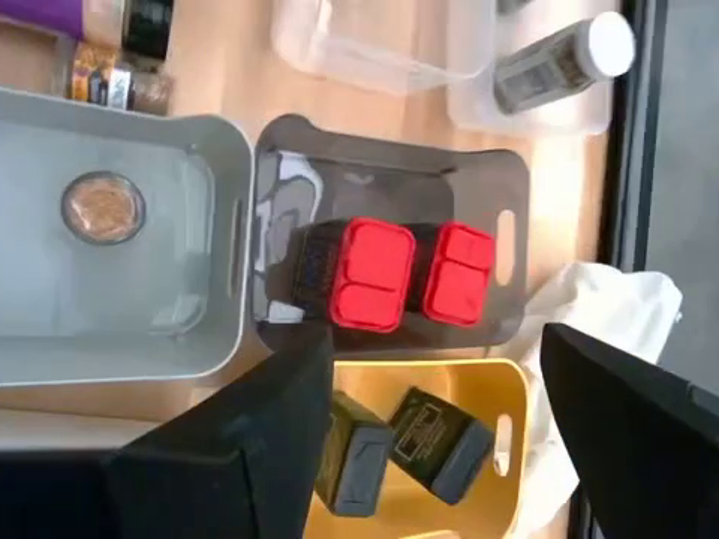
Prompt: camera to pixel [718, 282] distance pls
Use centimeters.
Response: 174.7cm from the camera.

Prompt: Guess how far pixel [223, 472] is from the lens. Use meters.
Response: Depth: 0.055m.

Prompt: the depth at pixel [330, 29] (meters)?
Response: Roughly 0.374m.

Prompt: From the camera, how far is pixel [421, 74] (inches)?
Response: Looks like 13.1in.

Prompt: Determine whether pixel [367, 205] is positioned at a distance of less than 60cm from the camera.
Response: Yes.

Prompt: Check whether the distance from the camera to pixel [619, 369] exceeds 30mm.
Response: Yes.

